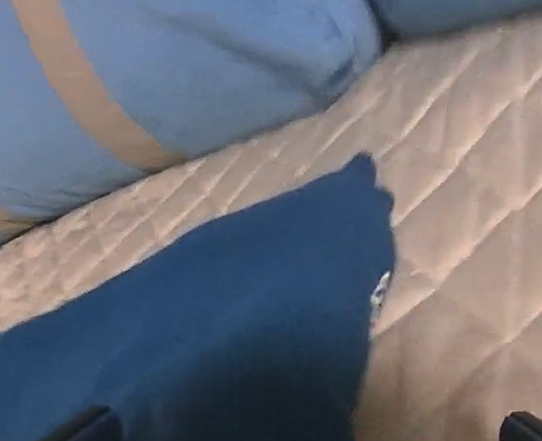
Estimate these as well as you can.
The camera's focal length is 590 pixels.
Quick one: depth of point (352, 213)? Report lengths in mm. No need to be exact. 259
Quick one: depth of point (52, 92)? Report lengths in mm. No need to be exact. 413
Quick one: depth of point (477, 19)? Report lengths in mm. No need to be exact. 307
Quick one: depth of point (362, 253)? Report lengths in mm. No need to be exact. 238
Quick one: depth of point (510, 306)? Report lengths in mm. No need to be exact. 184
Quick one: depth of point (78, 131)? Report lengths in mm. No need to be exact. 431
